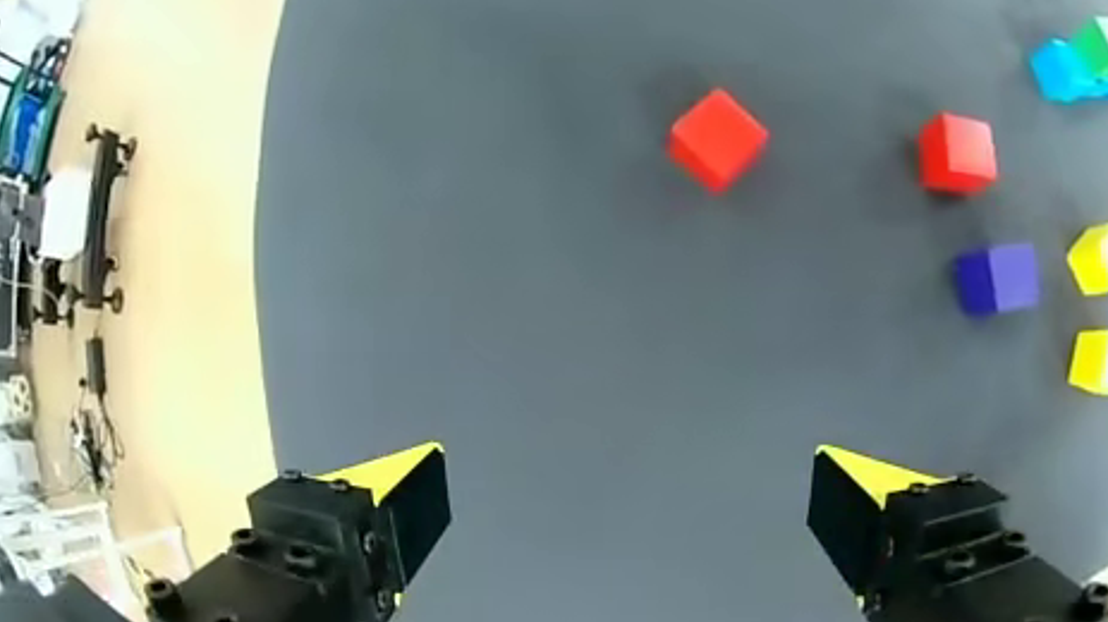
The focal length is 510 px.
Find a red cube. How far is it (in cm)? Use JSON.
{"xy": [721, 139], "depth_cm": 20.5}
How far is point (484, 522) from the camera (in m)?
0.22
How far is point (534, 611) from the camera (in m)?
0.21
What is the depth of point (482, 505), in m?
0.22
